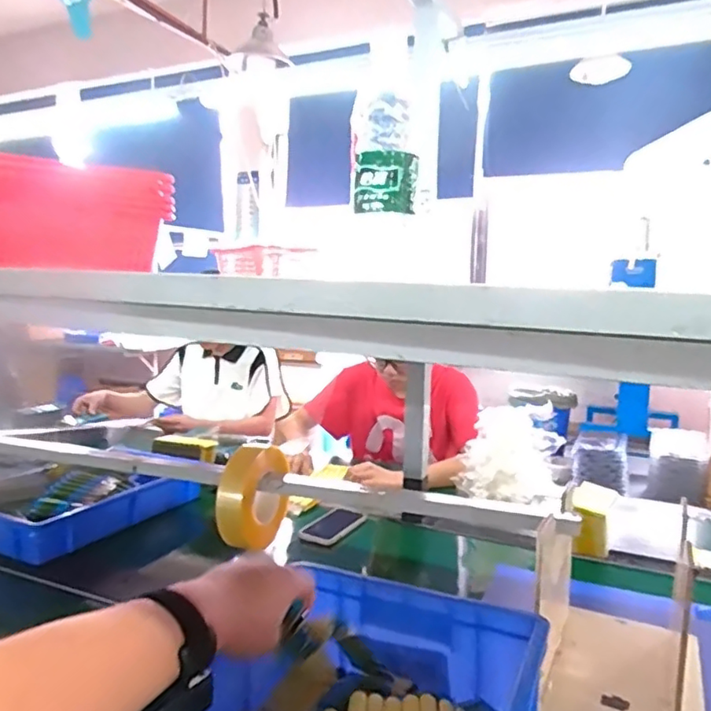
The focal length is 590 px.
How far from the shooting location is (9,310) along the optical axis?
0.36m

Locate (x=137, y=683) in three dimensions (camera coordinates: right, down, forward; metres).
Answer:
(-0.142, 0.213, 0.385)

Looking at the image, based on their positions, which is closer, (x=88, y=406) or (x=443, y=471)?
(x=443, y=471)

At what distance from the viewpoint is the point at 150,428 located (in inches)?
71.11

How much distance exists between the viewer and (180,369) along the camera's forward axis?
6.970 ft

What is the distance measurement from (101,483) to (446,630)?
770mm

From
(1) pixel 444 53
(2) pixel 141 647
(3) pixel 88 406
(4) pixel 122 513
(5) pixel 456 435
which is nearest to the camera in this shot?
(2) pixel 141 647

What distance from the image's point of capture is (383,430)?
171.8cm

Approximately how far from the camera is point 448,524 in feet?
3.96

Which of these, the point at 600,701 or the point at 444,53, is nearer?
the point at 600,701

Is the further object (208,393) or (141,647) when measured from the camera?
(208,393)

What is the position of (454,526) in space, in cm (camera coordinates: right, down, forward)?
(20.1, 34.8, 120.3)

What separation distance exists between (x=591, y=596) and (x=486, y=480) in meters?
0.39

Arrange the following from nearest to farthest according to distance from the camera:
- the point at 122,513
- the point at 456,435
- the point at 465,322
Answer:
the point at 465,322 → the point at 122,513 → the point at 456,435

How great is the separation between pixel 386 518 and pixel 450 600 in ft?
1.91

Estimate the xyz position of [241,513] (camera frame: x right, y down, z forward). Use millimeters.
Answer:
(-160, 220, 826)

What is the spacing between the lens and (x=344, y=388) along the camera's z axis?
1.77 m

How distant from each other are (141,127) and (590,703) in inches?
58.01

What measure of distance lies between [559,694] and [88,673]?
0.55 m

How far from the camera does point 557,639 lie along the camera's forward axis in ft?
2.59

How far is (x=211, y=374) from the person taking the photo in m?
2.14

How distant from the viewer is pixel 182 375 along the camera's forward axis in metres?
2.13

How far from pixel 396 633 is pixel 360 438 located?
110.2 centimetres
